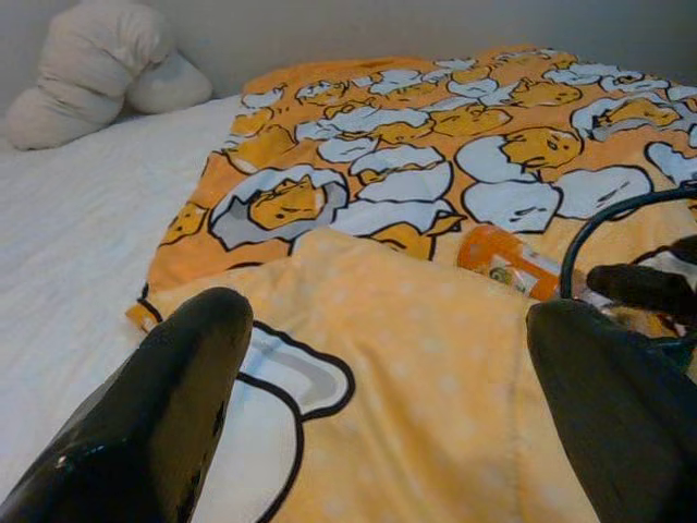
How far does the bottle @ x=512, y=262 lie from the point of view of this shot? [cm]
Looks like 38.5 cm.

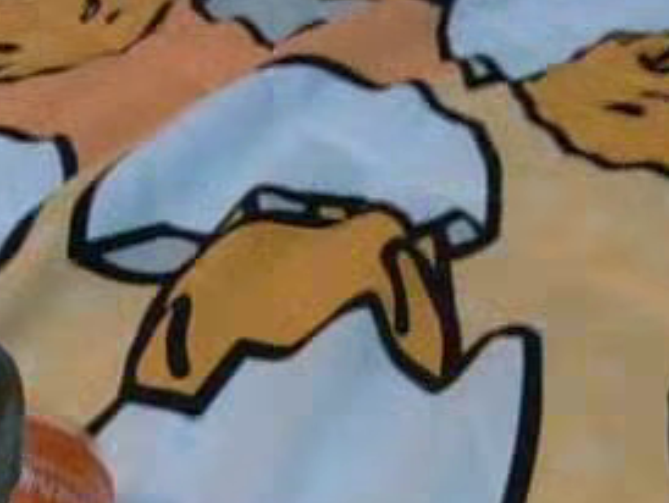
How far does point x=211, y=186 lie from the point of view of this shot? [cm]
Looks like 31.5 cm.

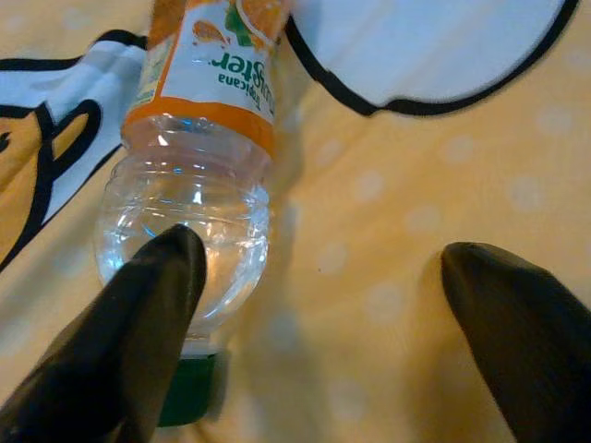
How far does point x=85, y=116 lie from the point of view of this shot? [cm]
Looks like 15.3 cm.

